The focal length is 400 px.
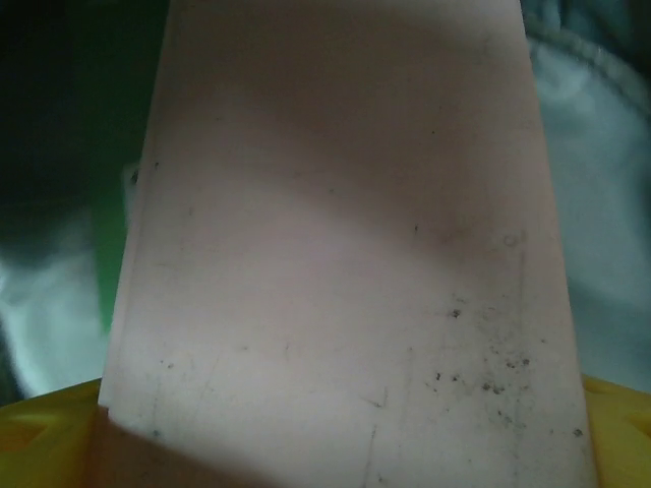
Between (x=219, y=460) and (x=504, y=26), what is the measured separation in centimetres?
10.1

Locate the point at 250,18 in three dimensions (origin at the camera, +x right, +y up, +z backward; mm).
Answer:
(-16, 49, -84)

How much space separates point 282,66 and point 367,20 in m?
0.021

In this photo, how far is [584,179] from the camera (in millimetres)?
230

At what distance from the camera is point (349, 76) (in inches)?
3.19

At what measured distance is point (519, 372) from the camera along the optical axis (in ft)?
0.215

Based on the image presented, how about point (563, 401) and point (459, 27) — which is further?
point (459, 27)

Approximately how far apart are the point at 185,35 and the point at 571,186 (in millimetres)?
224

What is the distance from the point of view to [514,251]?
7.1 cm

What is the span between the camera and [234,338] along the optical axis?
0.223 feet

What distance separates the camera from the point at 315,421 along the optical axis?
0.064 m

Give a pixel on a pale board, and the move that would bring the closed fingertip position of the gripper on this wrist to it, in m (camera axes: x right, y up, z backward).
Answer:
[336, 254], offset (0.000, 0.033, 0.022)

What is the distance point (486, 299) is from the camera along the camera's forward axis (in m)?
0.069

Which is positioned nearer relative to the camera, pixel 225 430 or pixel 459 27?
pixel 225 430

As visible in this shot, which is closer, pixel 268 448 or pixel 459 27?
pixel 268 448

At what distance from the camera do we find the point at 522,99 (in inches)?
3.17

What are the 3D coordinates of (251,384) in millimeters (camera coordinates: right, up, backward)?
(-12, -22, -66)

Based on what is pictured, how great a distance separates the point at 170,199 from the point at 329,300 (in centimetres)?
3.5
